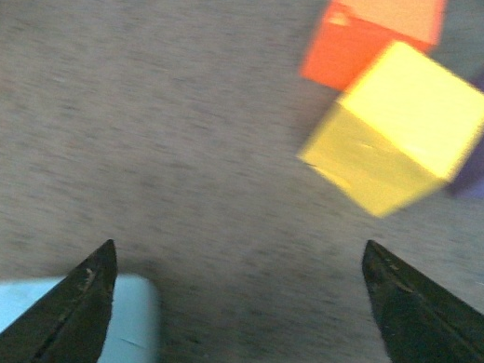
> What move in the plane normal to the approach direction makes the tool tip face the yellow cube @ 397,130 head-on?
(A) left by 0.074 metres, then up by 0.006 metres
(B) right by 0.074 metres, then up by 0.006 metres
(B) right by 0.074 metres, then up by 0.006 metres
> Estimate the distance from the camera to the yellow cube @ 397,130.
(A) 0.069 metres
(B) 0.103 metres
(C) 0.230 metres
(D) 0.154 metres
(D) 0.154 metres
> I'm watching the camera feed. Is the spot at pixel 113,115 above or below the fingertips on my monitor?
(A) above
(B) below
(A) above
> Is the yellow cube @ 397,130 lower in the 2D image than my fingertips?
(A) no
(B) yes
(A) no
